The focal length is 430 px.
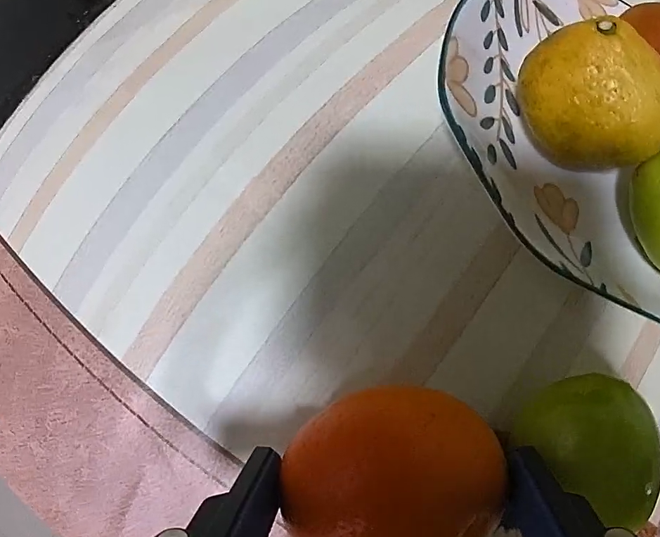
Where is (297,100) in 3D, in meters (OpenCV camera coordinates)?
(-0.014, -0.067, 0.162)

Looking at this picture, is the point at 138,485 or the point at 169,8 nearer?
the point at 138,485

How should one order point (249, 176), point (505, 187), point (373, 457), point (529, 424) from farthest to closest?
point (249, 176), point (505, 187), point (529, 424), point (373, 457)

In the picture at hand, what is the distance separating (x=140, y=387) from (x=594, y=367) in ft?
0.57

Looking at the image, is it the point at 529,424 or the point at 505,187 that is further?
the point at 505,187

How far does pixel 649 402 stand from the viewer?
0.462 ft

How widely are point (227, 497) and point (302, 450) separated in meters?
0.02

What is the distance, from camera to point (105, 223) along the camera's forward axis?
15.4 cm

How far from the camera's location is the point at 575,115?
0.11 m

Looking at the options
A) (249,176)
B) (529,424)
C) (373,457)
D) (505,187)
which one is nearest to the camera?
(373,457)

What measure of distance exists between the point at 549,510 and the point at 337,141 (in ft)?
0.45

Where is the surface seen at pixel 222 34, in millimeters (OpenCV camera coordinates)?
(-50, -105, 169)

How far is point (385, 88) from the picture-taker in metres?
0.16

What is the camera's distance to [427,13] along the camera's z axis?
172 millimetres

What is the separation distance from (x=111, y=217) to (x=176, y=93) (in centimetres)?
5.7

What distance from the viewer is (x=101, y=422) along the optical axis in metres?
0.14

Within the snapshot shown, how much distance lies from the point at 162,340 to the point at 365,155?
100mm

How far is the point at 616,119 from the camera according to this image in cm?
10.6

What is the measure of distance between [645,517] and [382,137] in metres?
0.16

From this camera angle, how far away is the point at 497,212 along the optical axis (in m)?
0.15

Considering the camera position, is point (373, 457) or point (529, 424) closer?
point (373, 457)

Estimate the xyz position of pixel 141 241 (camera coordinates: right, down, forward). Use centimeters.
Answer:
(-7.1, -1.2, 15.2)

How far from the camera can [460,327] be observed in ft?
0.48
